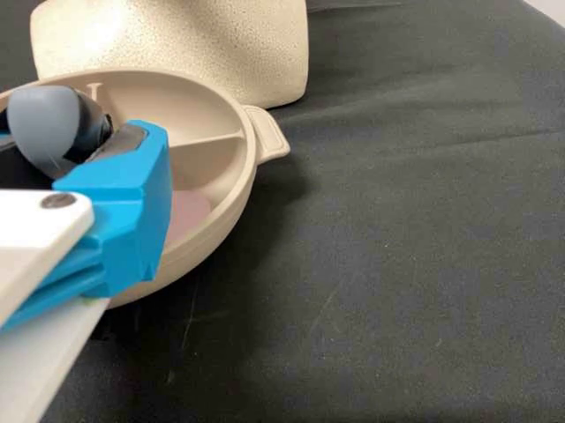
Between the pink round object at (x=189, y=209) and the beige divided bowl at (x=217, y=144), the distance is 4.1cm.
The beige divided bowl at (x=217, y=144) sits 21.1cm from the camera.
